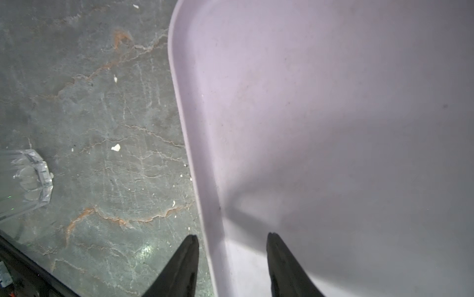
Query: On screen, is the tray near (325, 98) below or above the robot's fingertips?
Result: In the photo, the tray near (325, 98) is above the robot's fingertips.
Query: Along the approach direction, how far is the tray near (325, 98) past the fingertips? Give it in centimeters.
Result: Around 2.5 cm to go.
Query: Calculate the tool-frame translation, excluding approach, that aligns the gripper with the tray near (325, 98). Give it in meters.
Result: To line the gripper up with the tray near (325, 98) in its own frame, it should move 0.049 m right and 0.070 m up.
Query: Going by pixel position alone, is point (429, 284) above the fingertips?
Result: No.
